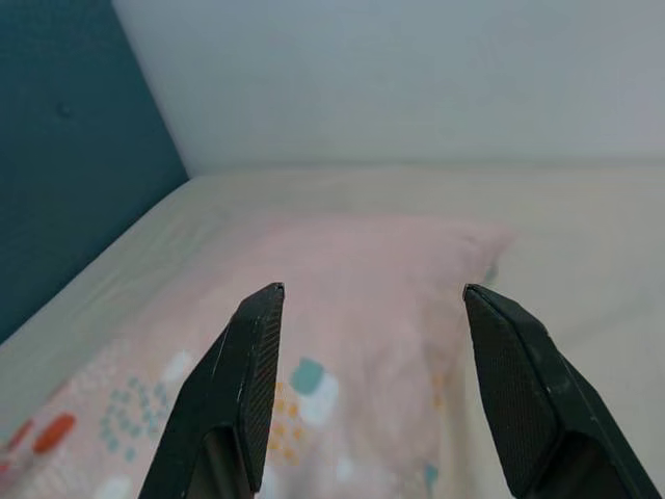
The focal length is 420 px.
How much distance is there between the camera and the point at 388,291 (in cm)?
36.4

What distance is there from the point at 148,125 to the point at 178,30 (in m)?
0.218

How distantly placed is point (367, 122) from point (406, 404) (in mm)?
638

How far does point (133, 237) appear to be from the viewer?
871 mm

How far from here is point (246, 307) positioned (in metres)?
0.094

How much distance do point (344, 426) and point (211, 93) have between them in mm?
830

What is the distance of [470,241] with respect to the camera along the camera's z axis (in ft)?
1.411

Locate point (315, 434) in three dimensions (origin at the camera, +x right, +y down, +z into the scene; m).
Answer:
(-0.010, 0.117, 0.257)

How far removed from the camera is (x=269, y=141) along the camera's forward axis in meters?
0.926

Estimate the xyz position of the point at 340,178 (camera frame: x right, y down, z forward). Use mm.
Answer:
(17, -133, 850)

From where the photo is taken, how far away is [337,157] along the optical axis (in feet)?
2.923

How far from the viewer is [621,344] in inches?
16.67

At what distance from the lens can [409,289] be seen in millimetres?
370

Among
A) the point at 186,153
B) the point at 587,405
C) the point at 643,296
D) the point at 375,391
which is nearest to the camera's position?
the point at 587,405

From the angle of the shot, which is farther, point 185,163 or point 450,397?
point 185,163

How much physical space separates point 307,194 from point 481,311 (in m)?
0.741

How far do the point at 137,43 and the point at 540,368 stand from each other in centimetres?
105.8

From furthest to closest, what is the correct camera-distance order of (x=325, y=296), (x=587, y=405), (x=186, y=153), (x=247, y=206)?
1. (x=186, y=153)
2. (x=247, y=206)
3. (x=325, y=296)
4. (x=587, y=405)

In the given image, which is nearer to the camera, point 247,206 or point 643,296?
point 643,296

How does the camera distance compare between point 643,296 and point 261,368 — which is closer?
point 261,368

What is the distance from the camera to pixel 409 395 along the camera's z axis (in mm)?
306

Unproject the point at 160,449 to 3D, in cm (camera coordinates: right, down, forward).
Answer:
(-2.6, 3.2, 6.4)

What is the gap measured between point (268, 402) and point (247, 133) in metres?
0.909
